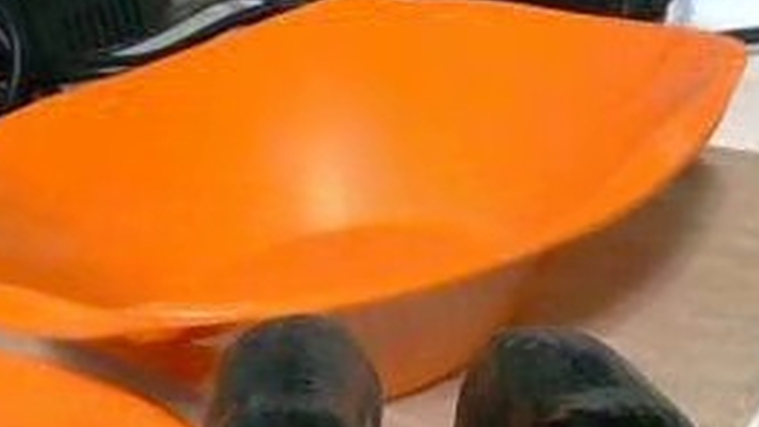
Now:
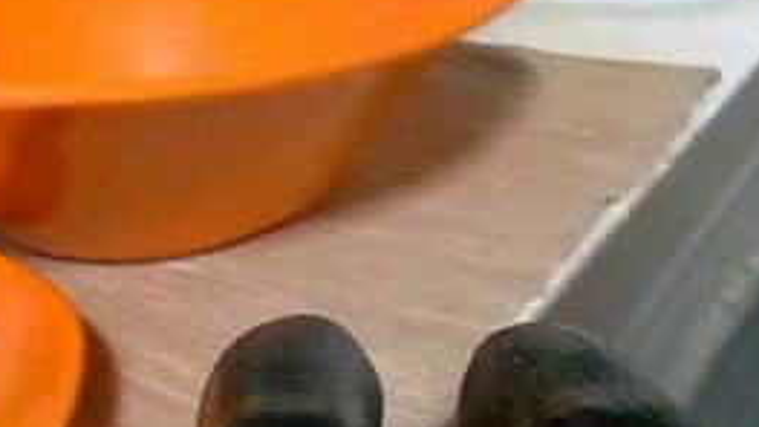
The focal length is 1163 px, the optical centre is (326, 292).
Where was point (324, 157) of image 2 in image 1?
[499, 320]
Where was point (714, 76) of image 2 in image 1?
out of view
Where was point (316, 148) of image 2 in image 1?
[489, 316]
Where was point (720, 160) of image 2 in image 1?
out of view
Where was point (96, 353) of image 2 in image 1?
out of view
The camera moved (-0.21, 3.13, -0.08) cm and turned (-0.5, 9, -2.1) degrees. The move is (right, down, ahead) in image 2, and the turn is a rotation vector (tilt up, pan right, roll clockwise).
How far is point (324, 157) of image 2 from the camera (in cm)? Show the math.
Same point in image 1: (499, 320)
Lens distortion: small
With the camera's turn undone = (499, 320) rotated by (0.5, -9, 2.1) degrees = (314, 313)
Parallax in y = 313 − 157 = 156 px
Pixels from centre = 313 − 292 = 21 px
Depth = (focal length × move down − pixels from centre × move ahead) / parallax = (1163 × 3.13 − 21 × (-0.08)) / 156 = (3640.19 − (-1.68)) / 156 = 3641.87 / 156 = 23.3 cm
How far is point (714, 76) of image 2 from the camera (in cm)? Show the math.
Same point in image 1: out of view, so can't triangulate
Estimated depth ≈ 32.6 cm
